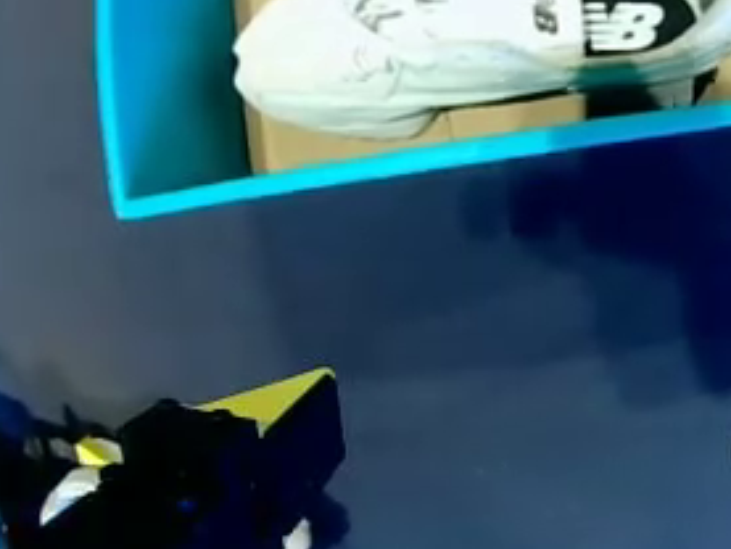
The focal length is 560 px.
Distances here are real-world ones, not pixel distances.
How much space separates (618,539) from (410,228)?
11.63 inches

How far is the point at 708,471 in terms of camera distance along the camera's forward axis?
13.44 inches

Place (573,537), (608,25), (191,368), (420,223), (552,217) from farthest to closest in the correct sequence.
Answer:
(191,368)
(573,537)
(420,223)
(552,217)
(608,25)

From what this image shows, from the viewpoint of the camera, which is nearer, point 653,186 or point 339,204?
point 653,186

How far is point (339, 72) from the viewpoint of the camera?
27.2 cm

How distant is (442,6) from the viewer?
23.6 cm

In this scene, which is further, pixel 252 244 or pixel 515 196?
pixel 252 244

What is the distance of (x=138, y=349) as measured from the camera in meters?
0.475

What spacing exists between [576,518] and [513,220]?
241 millimetres

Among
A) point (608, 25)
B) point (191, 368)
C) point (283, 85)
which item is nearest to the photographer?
point (608, 25)

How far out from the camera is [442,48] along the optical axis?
0.756ft

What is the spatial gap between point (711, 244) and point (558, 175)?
0.364ft

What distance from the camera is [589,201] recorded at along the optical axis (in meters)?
0.322

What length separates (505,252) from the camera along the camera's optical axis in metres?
0.348

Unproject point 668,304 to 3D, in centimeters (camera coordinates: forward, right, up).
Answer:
(32.2, 19.3, -2.5)

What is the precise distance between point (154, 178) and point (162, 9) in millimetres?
100

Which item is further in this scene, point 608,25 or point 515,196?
point 515,196

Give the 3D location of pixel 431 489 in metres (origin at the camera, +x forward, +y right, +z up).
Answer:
(0.413, 0.042, -0.169)

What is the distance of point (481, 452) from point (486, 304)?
0.382 ft

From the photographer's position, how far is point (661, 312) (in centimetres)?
32.5

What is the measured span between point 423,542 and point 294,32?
1.284ft

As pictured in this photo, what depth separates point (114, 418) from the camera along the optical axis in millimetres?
514

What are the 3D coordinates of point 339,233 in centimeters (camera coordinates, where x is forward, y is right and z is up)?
(38.2, -1.8, 2.7)
